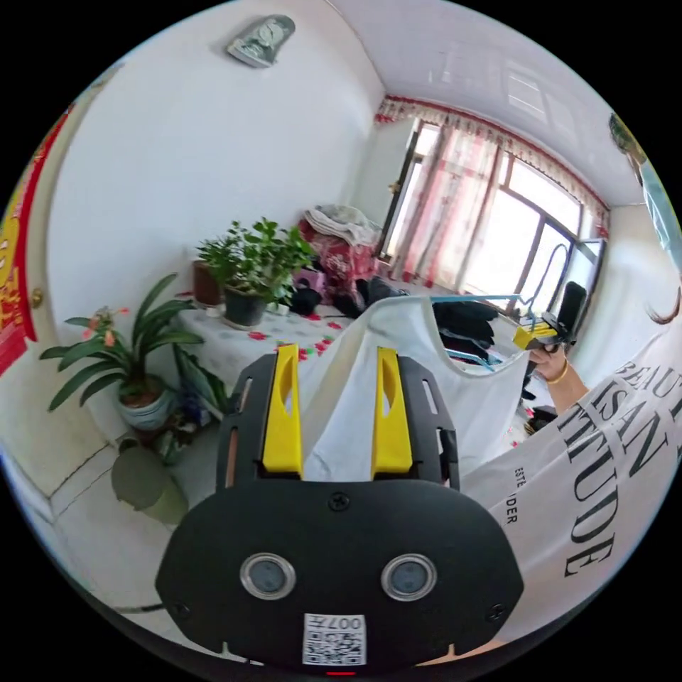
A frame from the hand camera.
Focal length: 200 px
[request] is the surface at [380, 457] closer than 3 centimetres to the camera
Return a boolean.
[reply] false
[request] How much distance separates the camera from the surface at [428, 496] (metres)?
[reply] 0.05 metres
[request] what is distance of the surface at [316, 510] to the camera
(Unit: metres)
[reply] 0.04 metres
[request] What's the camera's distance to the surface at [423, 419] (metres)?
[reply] 0.08 metres
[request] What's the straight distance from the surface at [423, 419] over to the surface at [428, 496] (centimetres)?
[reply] 4 centimetres
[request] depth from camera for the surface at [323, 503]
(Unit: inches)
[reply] 2 inches
